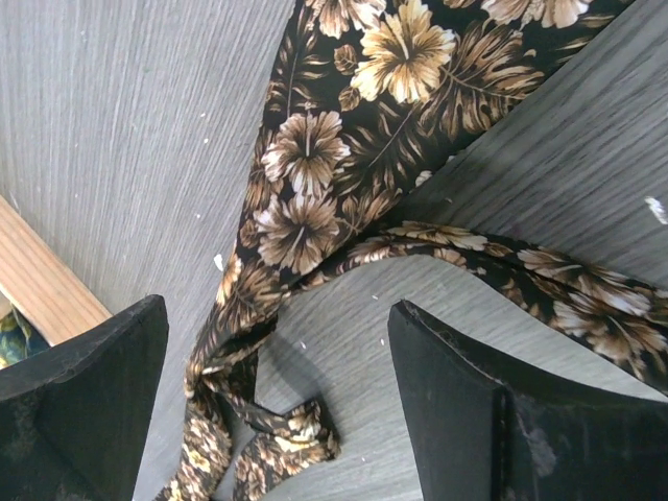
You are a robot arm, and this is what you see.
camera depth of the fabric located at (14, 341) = 13.4 inches
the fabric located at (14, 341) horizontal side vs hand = Left
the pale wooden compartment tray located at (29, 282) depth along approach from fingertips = 5.2 inches
